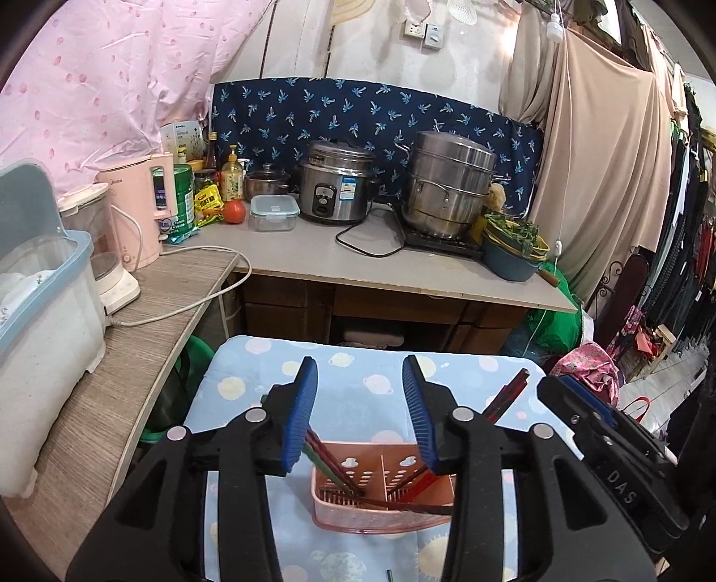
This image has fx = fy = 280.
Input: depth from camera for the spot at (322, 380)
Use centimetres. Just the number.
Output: 43.2
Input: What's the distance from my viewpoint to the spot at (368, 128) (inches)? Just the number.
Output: 37.4
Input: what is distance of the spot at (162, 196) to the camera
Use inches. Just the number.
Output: 20.6
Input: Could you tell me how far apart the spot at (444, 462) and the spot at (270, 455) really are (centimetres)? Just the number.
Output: 4.9
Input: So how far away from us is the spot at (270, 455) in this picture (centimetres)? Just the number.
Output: 6.5
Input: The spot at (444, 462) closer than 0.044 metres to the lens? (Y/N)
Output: N
